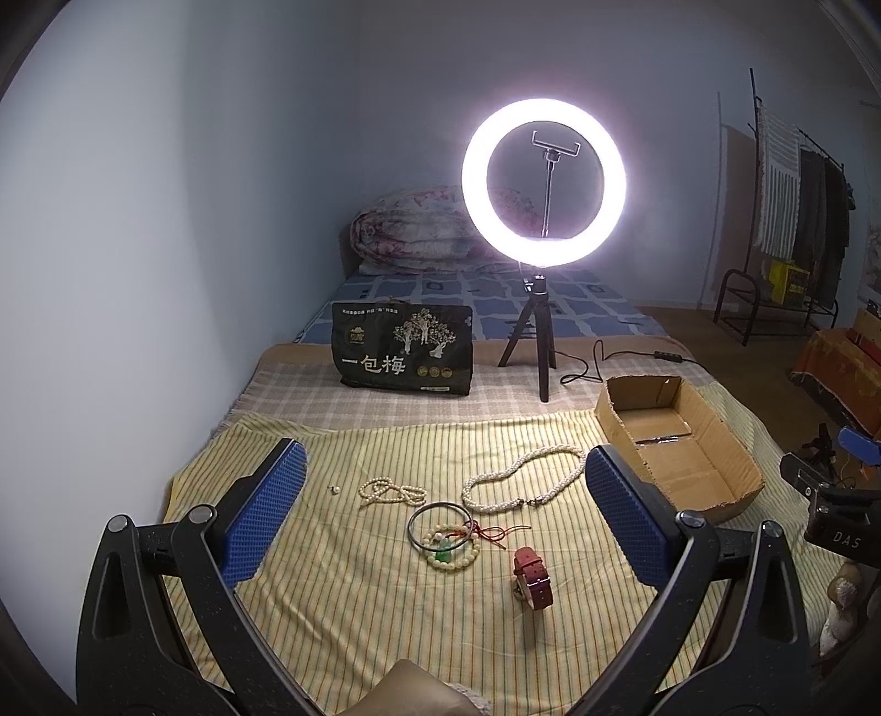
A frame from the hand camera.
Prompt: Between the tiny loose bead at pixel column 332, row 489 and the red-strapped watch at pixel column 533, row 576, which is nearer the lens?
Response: the red-strapped watch

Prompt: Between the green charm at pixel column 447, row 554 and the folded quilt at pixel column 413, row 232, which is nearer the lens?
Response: the green charm

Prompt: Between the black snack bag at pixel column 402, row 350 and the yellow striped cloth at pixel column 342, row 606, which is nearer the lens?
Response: the yellow striped cloth

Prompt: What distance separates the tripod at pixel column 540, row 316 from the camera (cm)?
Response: 52.9 cm

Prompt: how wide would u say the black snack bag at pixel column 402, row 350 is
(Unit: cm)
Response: 14.4 cm

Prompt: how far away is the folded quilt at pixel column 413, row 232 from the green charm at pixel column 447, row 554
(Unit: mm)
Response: 1085 mm

